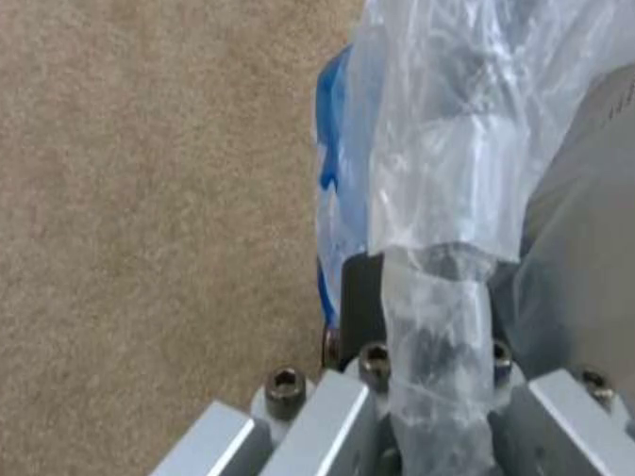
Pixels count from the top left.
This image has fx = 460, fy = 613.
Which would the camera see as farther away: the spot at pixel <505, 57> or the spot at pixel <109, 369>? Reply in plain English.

The spot at pixel <109, 369> is further away.

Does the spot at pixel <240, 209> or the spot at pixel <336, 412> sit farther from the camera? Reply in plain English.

The spot at pixel <240, 209> is the farther one.

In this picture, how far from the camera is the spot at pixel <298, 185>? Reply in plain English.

42.5 centimeters from the camera.

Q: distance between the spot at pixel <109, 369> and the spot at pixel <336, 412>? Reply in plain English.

Somewhere around 33.3 centimeters.

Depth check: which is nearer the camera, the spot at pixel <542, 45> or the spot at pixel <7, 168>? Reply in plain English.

Pretty sure it's the spot at pixel <542, 45>.

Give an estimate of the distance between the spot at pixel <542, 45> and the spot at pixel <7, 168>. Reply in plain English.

Roughly 42.7 centimeters.

